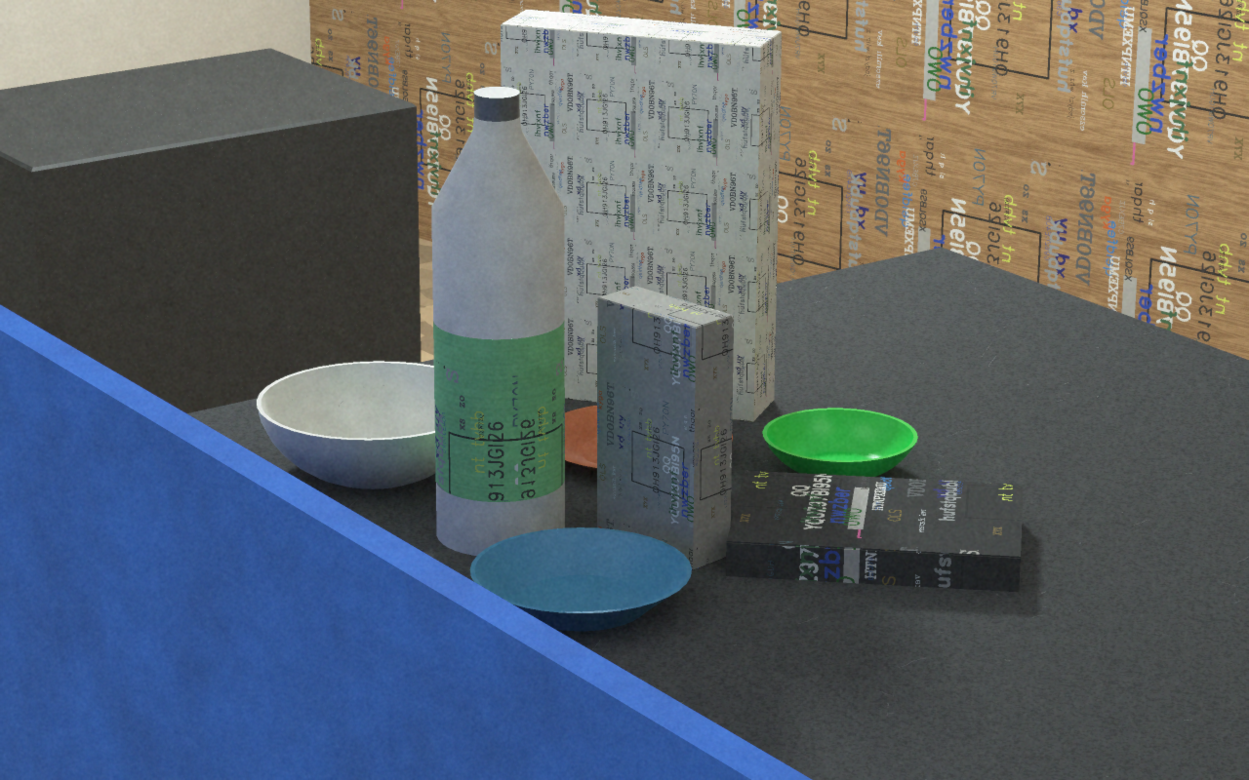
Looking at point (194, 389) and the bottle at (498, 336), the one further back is point (194, 389).
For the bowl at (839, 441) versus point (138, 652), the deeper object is the bowl at (839, 441).
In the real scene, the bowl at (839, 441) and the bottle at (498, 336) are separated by 35 centimeters, point to point.
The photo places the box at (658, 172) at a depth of 241 centimeters.
